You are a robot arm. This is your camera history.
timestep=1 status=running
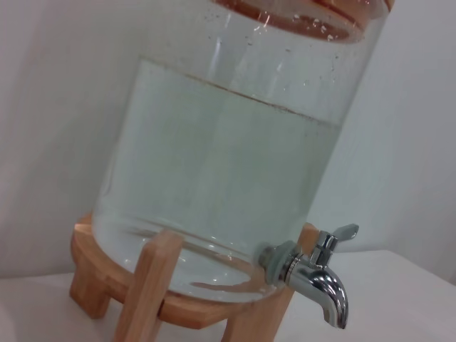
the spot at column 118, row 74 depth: 0.384m
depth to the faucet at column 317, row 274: 0.269m
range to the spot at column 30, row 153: 0.366m
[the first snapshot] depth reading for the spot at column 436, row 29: 0.653m
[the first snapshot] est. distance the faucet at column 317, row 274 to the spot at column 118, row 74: 0.241m
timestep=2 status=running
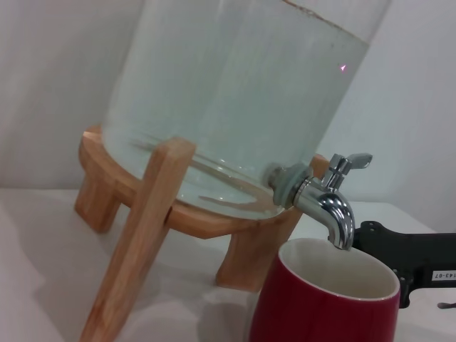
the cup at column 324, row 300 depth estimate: 0.223m
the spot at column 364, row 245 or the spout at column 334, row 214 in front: the spout at column 334, row 214
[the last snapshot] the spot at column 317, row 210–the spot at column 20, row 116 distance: 0.258m
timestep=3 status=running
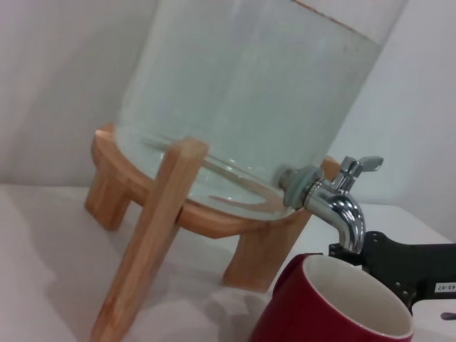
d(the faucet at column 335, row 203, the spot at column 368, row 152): 0.477m
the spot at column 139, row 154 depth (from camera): 0.280m
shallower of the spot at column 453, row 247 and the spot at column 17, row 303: the spot at column 17, row 303
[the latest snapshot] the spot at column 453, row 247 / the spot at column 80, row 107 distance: 0.322m
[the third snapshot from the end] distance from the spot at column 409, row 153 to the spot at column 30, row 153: 0.626m
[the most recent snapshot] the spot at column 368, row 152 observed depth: 0.708m
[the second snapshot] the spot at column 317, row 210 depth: 0.266m
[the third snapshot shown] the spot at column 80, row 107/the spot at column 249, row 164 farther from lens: the spot at column 80, row 107
